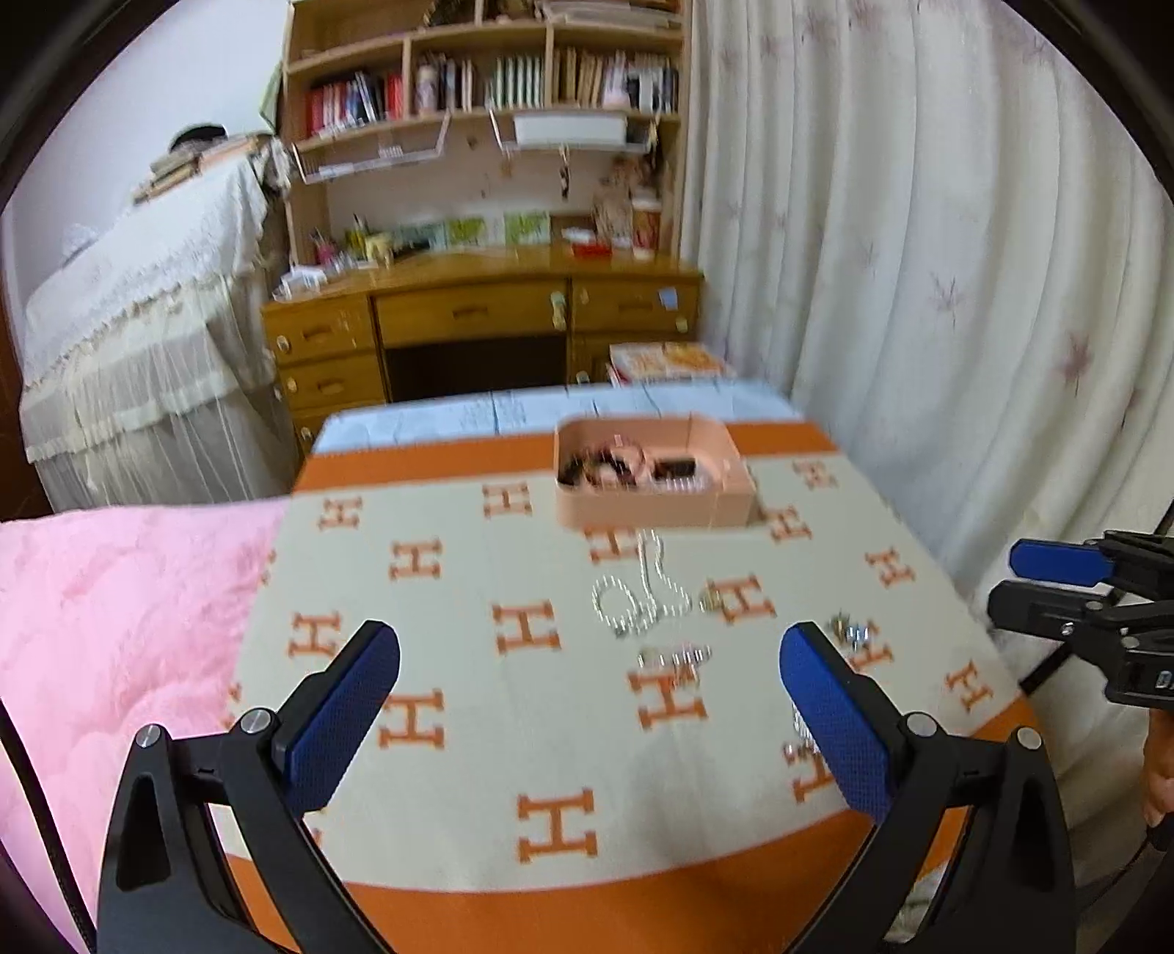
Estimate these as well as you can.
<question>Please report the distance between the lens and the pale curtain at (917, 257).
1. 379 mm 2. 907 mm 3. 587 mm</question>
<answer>1. 379 mm</answer>
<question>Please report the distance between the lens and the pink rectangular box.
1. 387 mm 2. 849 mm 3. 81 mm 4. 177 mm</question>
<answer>1. 387 mm</answer>
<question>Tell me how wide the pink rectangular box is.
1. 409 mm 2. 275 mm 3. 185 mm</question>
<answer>3. 185 mm</answer>
